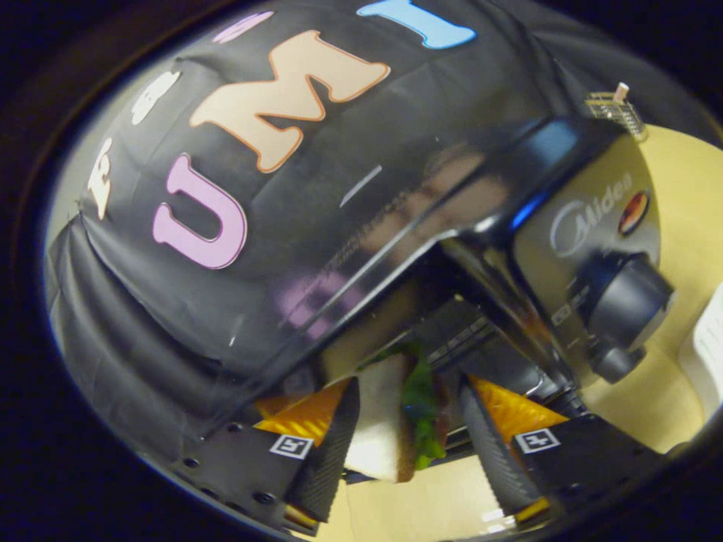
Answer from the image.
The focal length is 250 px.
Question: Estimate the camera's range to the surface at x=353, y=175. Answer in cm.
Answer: 49.6 centimeters

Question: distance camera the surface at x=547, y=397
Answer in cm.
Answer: 11.4 centimeters

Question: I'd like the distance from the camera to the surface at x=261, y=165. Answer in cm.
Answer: 46.5 centimeters

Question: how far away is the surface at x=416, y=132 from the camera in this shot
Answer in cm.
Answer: 43.7 centimeters

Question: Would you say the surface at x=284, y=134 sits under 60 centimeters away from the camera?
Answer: Yes

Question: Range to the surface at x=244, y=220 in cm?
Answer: 54.0 centimeters

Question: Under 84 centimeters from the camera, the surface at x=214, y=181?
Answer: Yes

